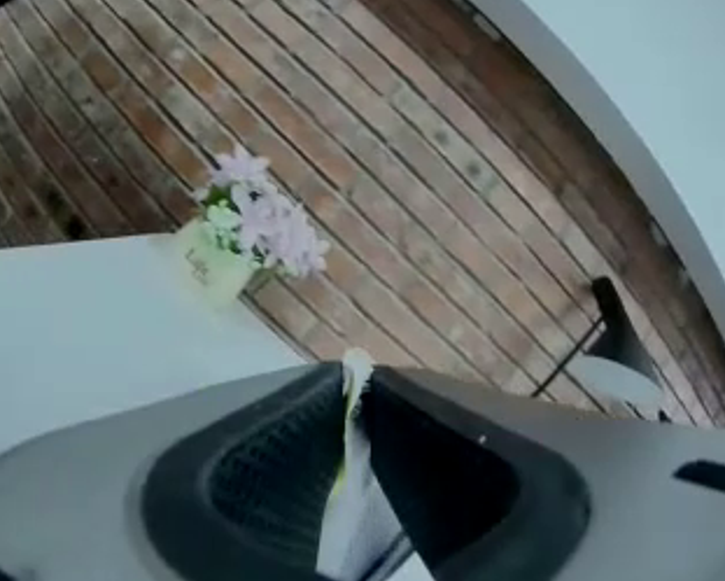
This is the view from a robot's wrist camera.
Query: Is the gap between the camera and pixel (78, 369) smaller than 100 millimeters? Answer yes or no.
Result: No
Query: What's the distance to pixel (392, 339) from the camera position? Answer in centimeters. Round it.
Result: 65 centimeters
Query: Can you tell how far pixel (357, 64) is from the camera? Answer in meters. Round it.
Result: 0.54 meters
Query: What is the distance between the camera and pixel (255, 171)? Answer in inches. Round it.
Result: 16 inches
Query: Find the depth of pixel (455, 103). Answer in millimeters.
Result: 576 millimeters
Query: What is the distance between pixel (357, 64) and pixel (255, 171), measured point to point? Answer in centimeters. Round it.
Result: 31 centimeters
